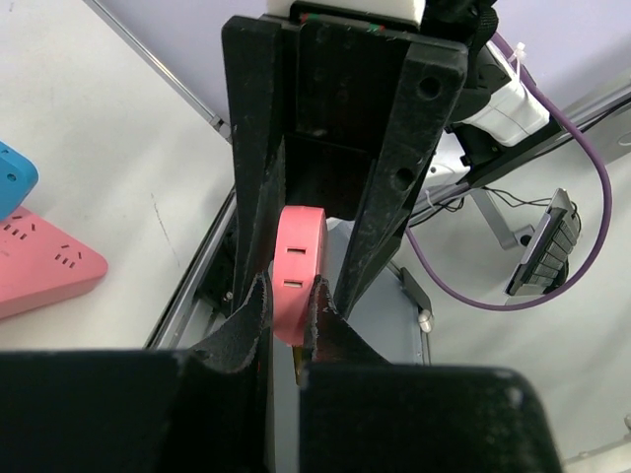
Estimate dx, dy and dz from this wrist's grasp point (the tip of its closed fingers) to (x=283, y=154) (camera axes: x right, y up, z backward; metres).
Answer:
(-0.008, 0.055, -0.022)

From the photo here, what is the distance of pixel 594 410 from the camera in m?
1.287

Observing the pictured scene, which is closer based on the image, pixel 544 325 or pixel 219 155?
pixel 219 155

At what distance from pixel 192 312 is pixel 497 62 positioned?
0.382m

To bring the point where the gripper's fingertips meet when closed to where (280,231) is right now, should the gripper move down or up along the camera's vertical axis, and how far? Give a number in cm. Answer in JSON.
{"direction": "up", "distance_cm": 2.0}

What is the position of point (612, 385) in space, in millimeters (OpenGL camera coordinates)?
(945, -465, -1209)

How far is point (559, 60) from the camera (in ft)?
2.041

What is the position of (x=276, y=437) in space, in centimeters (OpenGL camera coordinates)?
(-0.7, -3.7, -7.2)

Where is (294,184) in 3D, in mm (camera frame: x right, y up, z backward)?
(-10, 28, -198)

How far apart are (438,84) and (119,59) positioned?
56.3 centimetres

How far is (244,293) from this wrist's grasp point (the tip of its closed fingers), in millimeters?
26

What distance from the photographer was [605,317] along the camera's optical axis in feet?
3.404

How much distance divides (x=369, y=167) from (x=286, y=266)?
0.237ft

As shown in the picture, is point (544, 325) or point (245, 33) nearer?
point (245, 33)

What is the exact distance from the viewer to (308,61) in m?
0.145

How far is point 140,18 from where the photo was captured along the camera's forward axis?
627 millimetres

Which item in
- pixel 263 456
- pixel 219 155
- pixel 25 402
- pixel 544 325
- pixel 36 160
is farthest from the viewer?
pixel 544 325

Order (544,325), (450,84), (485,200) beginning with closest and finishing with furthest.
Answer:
(450,84), (485,200), (544,325)

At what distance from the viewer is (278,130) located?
0.155 metres

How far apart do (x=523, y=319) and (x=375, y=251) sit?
3.665 feet

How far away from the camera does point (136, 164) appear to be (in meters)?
0.480

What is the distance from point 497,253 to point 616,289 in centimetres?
32.7

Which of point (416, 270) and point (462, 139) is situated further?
point (416, 270)

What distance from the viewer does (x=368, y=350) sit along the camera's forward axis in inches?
3.16

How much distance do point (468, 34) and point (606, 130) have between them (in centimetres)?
60.0

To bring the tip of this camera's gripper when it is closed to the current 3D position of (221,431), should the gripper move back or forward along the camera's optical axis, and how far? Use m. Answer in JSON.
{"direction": "back", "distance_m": 0.104}

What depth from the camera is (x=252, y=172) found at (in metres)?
0.154
